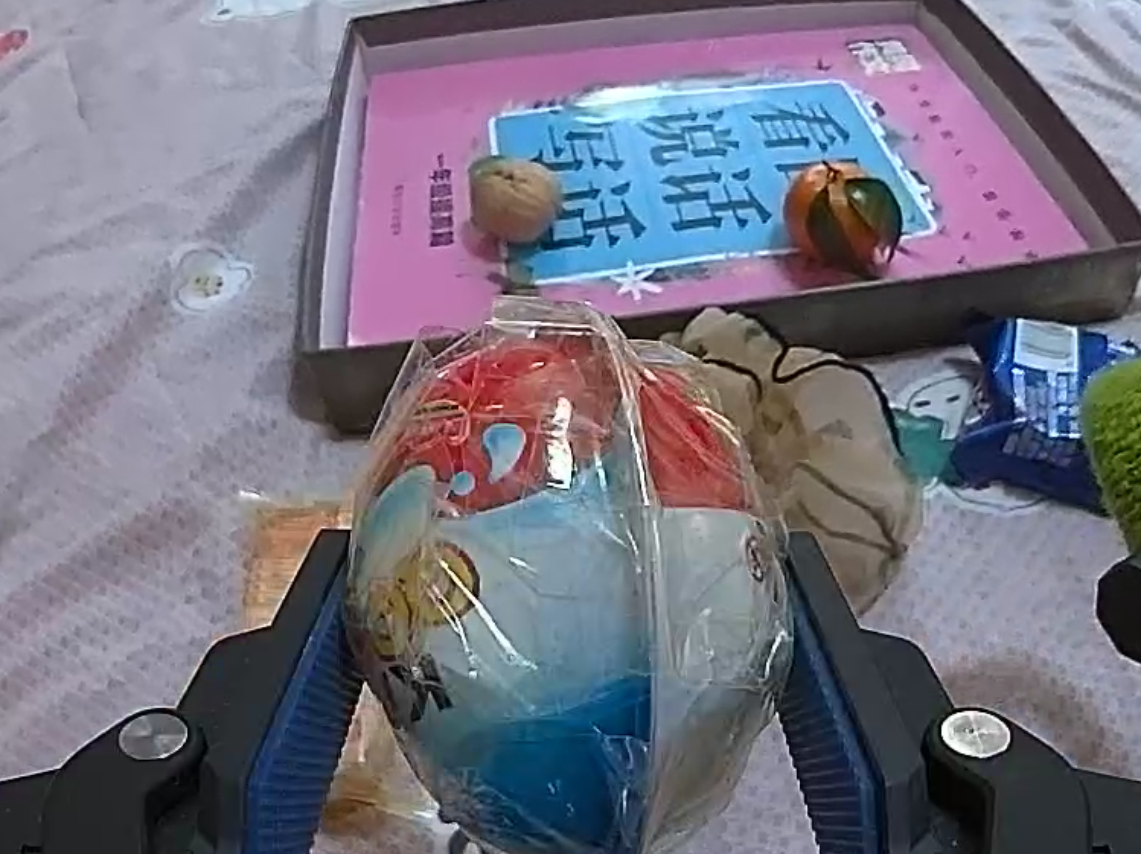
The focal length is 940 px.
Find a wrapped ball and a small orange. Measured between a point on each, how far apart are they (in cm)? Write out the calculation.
Wrapped ball: pixel (568, 608), depth ≈ 8.6 cm
Small orange: pixel (843, 215), depth ≈ 31.2 cm
Difference in the image plane ≈ 11.0 cm
Depth difference = 31.2 - 8.6 = 22.6 cm
Straight-line distance = √(difference in the image plane² + depth difference²) = √(11.0² + 22.6²) = 25.1 cm
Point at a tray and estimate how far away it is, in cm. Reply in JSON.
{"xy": [1048, 121], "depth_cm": 35.8}
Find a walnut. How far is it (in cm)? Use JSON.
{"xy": [515, 197], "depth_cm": 33.8}
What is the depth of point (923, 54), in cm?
43.6
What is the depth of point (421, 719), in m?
0.087
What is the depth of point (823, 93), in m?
0.416
